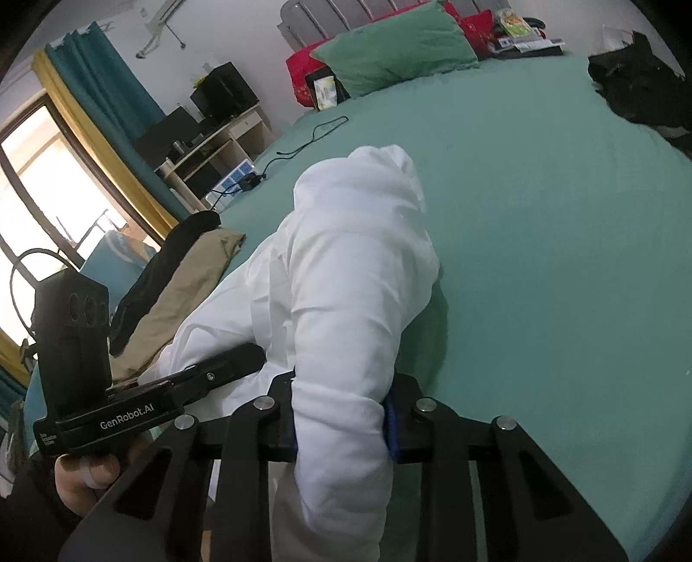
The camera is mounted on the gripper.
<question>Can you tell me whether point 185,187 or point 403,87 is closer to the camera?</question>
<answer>point 403,87</answer>
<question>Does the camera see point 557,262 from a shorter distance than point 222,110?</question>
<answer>yes</answer>
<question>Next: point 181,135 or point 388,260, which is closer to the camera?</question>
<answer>point 388,260</answer>
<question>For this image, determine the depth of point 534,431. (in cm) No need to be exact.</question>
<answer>10</answer>
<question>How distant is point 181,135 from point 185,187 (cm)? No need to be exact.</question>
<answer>51</answer>
